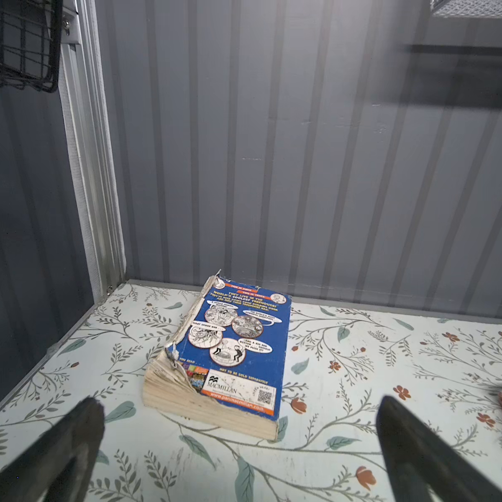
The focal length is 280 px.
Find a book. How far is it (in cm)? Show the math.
Pixel: (216, 373)
Edge pixels: (172, 337), (283, 367)
Size in pixels = sqrt((283 - 172)^2 + (367 - 337)^2) = 115 px
Physical size ≈ 12.5 cm
Depth = focal length * physical size / size in pixels = 280 * 12.5 / 115 = 30.4 cm
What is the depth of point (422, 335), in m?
0.384
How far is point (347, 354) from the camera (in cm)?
34.6
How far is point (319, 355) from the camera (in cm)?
34.3
